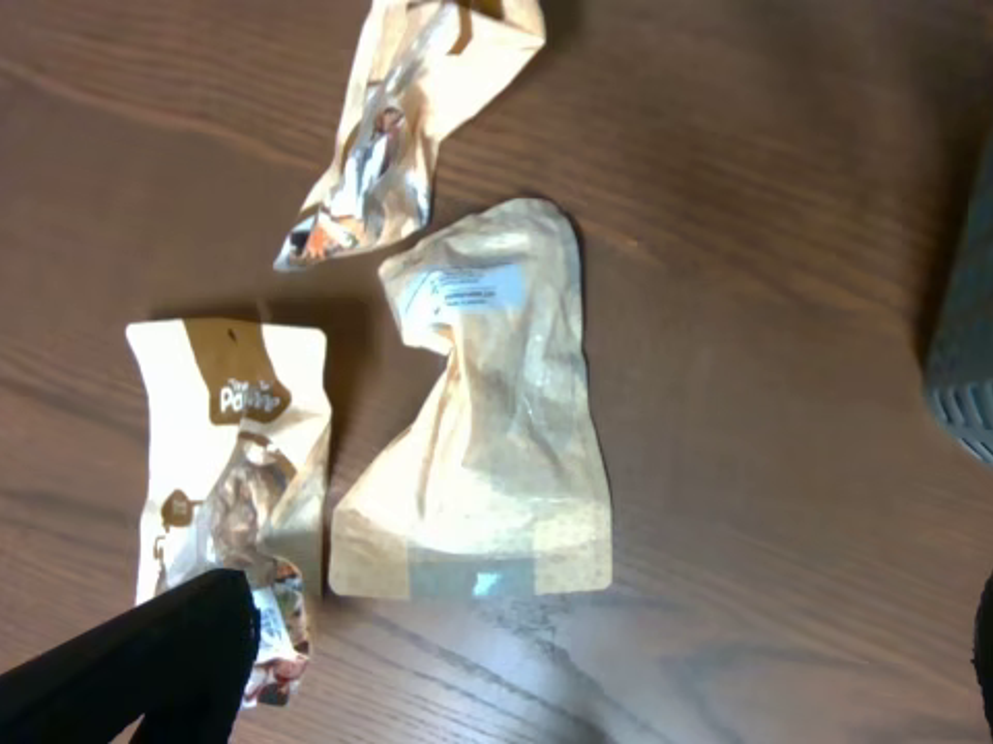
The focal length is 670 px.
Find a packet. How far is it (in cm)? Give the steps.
Pixel: (472, 517)
Endpoints: (462, 221), (471, 595)
Size in the image = √((471 - 462)² + (595 - 221)²) = 374 px
Actual size ≈ 20.8 cm
Depth = focal length × actual size / size in the image = 670 × 20.8 / 374 = 37.3 cm
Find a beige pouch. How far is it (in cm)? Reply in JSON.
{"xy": [443, 50], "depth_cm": 35.6}
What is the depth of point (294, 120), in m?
0.42
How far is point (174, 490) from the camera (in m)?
0.41
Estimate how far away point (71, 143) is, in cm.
43.7
